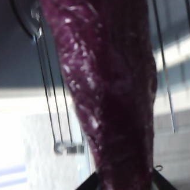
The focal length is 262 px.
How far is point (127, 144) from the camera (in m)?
0.10
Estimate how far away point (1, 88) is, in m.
0.29
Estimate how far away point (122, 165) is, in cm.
10.3
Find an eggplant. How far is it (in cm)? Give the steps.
Position in the image: (105, 102)
Endpoints: (72, 96), (155, 69)
Size in pixels = sqrt((155 - 72)^2 + (96 - 69)^2) = 87 px
Real size: about 3.3 cm
Depth = focal length * real size / size in pixels = 262 * 3.3 / 87 = 9.9 cm
